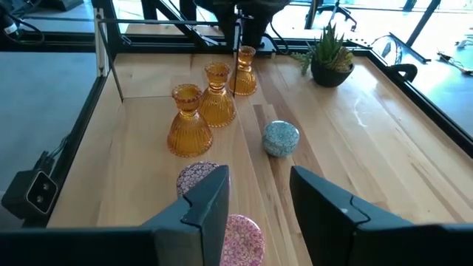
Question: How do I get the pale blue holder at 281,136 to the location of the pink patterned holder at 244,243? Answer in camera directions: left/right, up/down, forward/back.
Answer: left by 6.6 cm / down by 10.2 cm / back by 17.1 cm

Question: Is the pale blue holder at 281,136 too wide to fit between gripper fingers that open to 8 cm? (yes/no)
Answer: no

